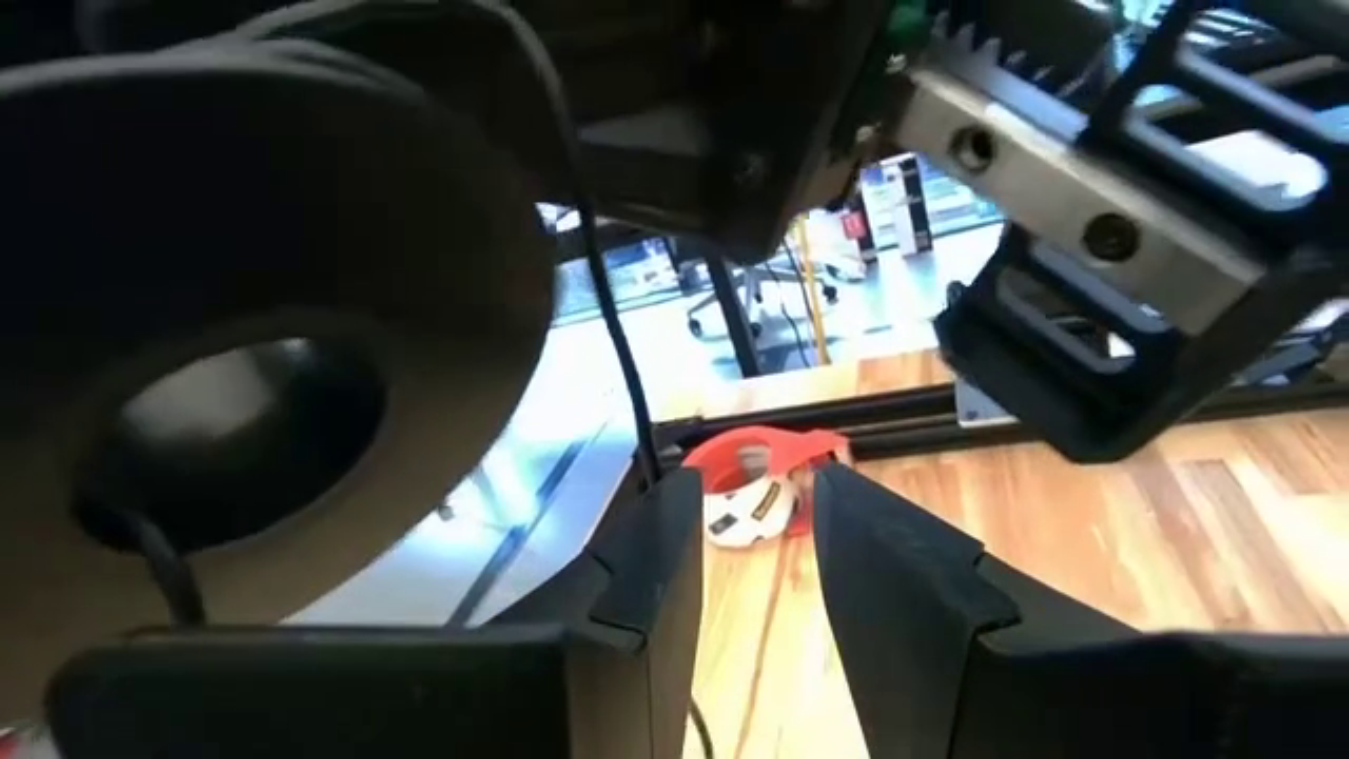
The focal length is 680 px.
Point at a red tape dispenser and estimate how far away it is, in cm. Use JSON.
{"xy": [755, 462], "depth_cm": 54.5}
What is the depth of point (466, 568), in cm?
217.2
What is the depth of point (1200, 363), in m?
0.08
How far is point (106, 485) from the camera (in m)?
0.05
